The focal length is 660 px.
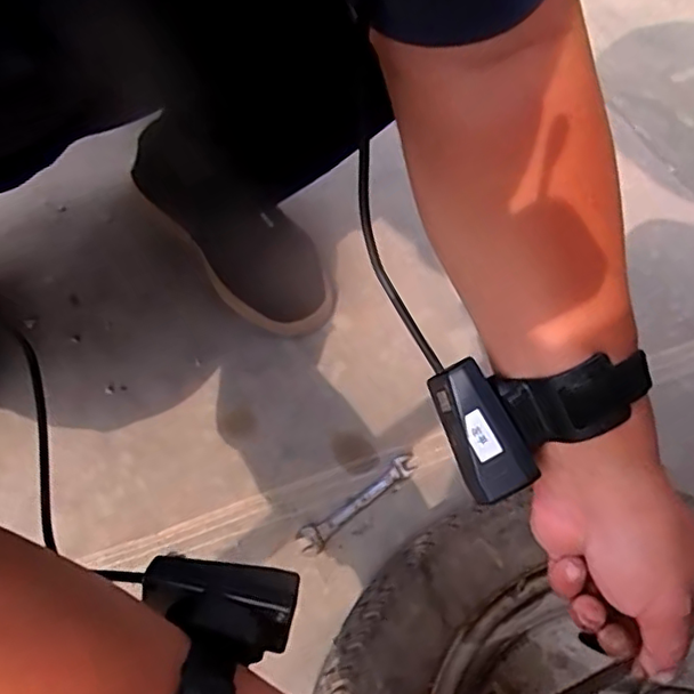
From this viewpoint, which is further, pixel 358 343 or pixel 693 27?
pixel 693 27

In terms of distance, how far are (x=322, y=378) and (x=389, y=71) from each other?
1.113ft

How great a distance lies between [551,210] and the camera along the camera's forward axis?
0.298 metres

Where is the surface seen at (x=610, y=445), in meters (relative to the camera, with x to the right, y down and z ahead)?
(0.129, 0.049, 0.326)

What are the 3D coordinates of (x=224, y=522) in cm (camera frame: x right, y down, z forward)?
(-9.6, 13.7, 51.9)

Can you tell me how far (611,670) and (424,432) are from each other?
245mm

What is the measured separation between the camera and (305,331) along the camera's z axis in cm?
62.9

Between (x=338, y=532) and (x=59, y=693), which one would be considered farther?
(x=338, y=532)

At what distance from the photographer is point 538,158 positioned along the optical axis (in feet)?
0.952

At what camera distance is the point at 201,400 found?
0.588 m

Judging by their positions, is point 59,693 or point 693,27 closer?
point 59,693

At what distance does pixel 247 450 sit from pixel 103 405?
132 mm

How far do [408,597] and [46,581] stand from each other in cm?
25.1

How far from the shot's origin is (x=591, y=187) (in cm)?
29.9

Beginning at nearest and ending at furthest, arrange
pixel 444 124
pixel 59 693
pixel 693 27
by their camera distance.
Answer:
pixel 59 693, pixel 444 124, pixel 693 27

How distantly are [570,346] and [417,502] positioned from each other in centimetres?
26.6

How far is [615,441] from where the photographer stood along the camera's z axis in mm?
326

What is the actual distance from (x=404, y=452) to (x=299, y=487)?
9.8cm

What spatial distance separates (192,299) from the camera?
0.655 metres

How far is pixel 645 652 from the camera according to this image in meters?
0.351

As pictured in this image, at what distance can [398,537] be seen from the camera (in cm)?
52.8

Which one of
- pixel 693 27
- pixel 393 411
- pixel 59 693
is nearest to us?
pixel 59 693

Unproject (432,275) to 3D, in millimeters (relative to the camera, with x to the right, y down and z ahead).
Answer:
(88, -73, 683)
